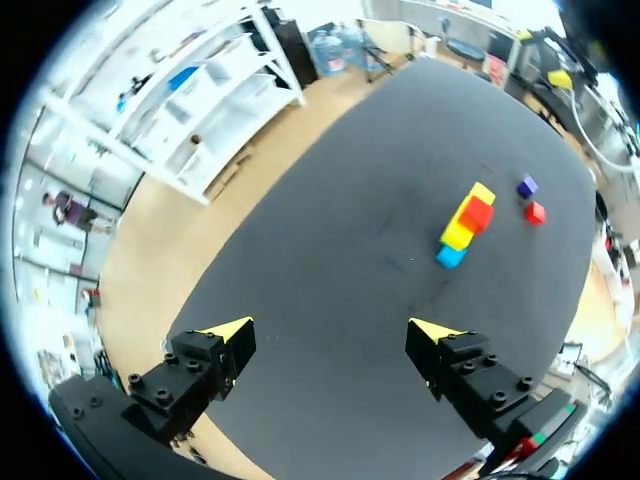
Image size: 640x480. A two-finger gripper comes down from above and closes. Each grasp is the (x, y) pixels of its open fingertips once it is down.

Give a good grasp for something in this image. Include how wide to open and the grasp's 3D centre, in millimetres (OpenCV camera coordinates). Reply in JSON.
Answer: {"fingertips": [[456, 199], [489, 226]], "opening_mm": 55, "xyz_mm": [177, -38, 213]}

